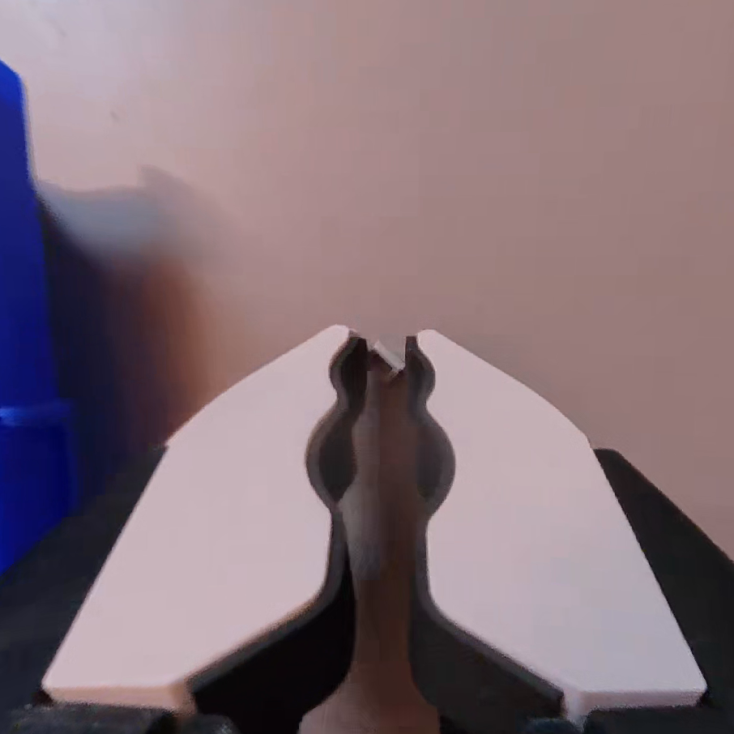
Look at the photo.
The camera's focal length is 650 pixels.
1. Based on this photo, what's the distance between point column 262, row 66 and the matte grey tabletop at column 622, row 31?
around 81 millimeters
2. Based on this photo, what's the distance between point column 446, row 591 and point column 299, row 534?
around 19 millimeters
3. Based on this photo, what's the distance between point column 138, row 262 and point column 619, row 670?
around 132 millimeters
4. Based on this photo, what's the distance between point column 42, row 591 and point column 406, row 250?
around 104 millimeters
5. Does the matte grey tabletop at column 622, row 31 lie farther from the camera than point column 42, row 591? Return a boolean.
true
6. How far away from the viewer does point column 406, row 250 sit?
around 151 millimeters
